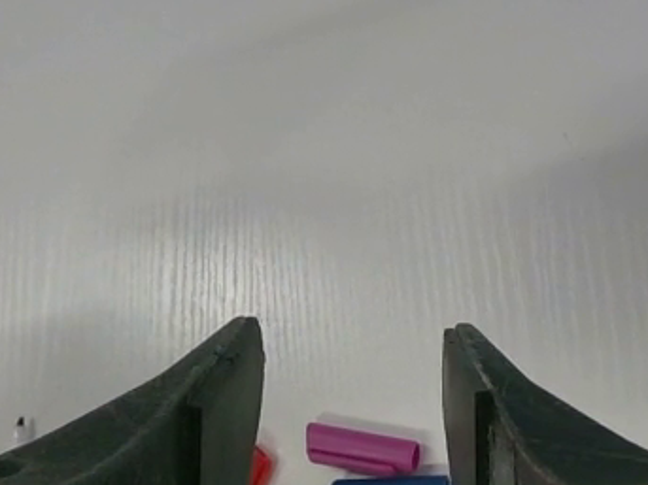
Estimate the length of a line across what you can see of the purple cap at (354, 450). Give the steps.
Actual size: about 4.2 cm
Edge pixels: (306, 442), (417, 462)
Size in the image = sqrt((417 - 306)^2 + (462 - 442)^2) = 113 px
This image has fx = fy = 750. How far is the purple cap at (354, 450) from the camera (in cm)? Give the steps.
Distance = focal length * actual size / size in the image = 750 * 4.2 / 113 = 27.9 cm
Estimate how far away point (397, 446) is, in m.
0.257
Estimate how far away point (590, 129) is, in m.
0.270
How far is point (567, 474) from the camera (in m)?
0.071
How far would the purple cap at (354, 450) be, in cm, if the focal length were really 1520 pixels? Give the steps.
Distance = focal length * actual size / size in the image = 1520 * 4.2 / 113 = 56.5 cm
